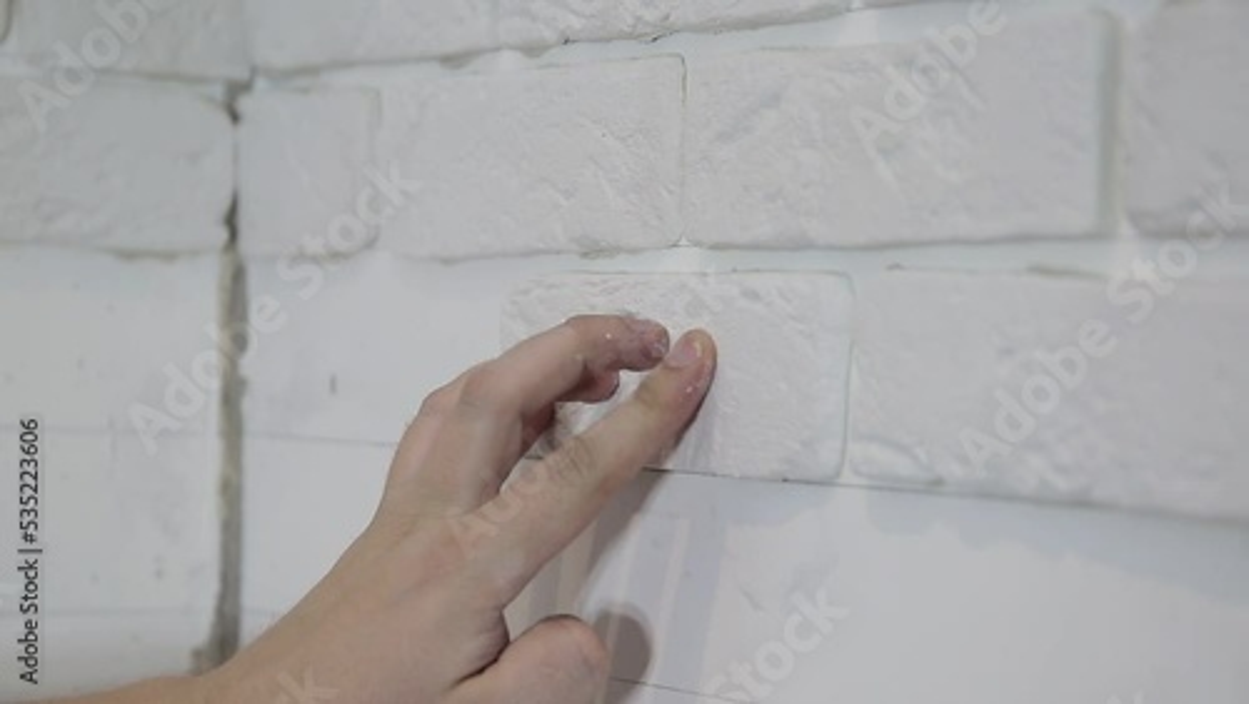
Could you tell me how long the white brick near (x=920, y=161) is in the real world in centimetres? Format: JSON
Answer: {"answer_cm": 18.5}
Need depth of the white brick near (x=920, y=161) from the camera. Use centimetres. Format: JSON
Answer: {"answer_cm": 97.4}
